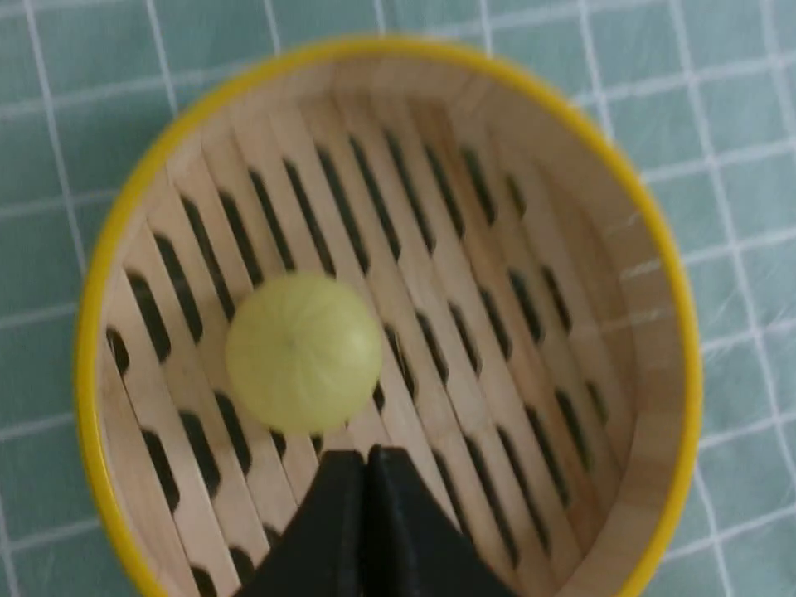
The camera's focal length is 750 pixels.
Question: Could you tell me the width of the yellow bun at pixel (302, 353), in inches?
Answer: 2.2 inches

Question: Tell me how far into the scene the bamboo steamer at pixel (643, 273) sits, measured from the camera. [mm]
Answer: 289 millimeters

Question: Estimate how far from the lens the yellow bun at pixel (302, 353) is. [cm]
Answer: 25.0 centimeters

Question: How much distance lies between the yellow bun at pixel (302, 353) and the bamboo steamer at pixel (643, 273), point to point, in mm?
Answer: 138 millimeters

